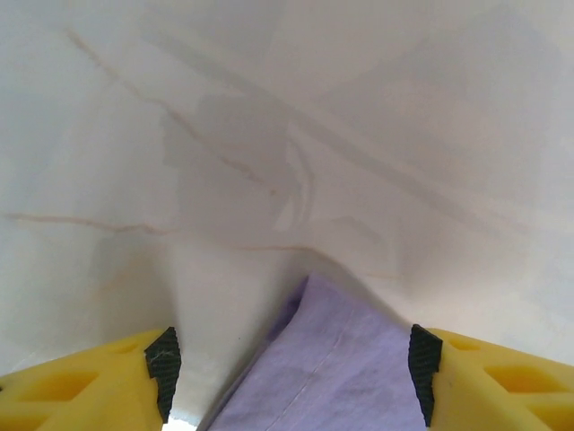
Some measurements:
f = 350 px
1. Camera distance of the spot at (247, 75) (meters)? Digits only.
0.087
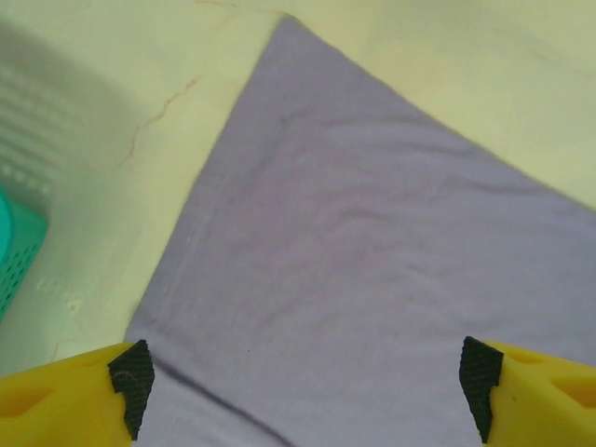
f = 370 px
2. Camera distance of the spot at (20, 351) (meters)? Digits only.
0.296
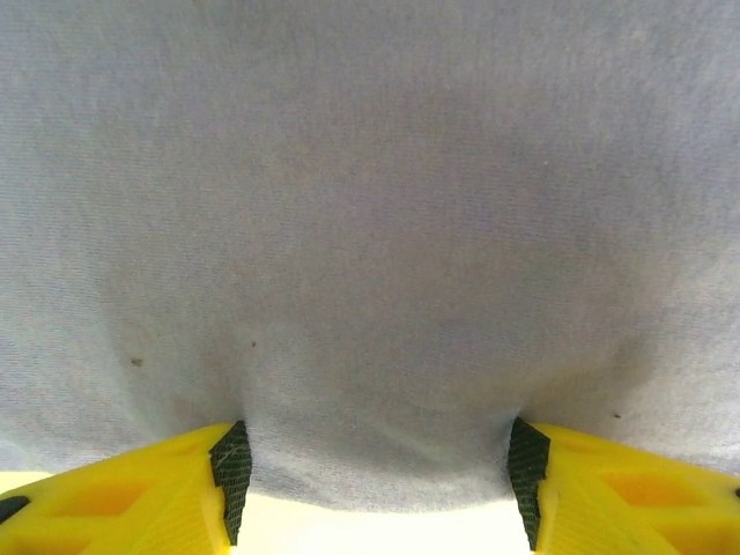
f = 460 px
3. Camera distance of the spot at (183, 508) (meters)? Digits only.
0.066
